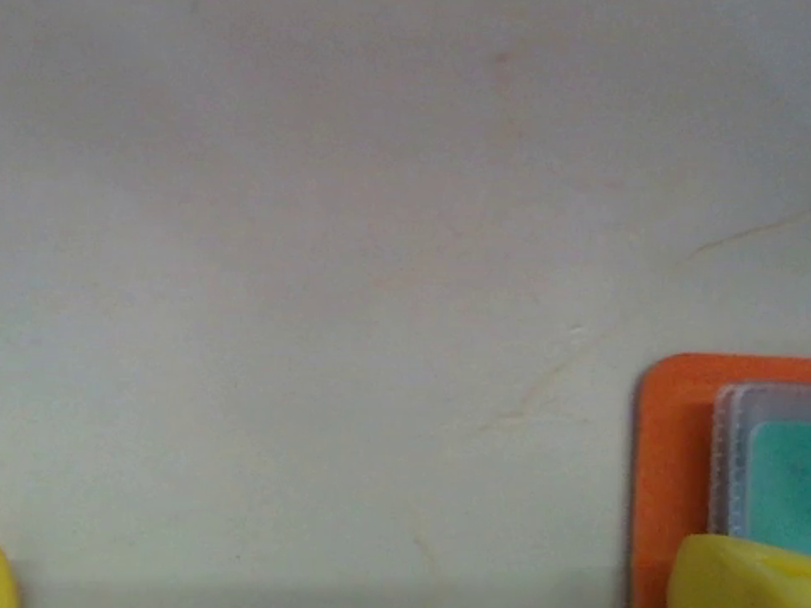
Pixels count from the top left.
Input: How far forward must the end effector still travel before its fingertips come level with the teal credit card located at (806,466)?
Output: 0.4 in
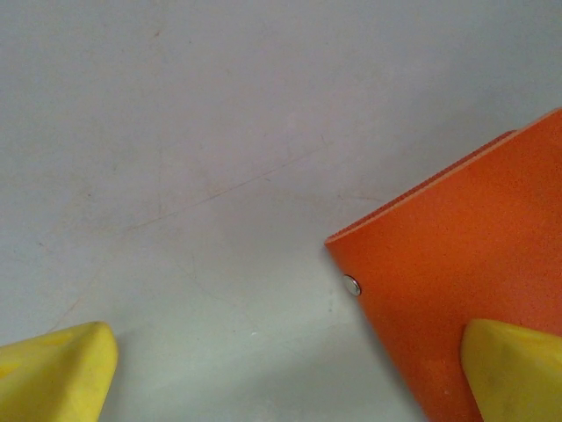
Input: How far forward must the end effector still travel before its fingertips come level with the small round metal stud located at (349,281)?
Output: 0.4 in
